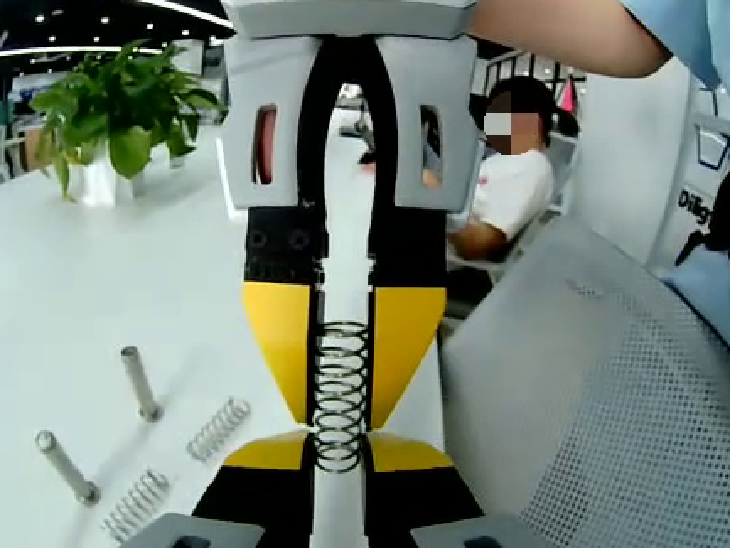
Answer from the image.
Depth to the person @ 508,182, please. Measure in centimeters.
around 91.2cm
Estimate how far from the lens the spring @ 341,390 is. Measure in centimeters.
around 11.0cm
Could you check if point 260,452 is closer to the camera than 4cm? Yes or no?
no
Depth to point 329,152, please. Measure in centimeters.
around 118.7cm
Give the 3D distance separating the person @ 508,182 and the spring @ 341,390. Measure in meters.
around 0.944m
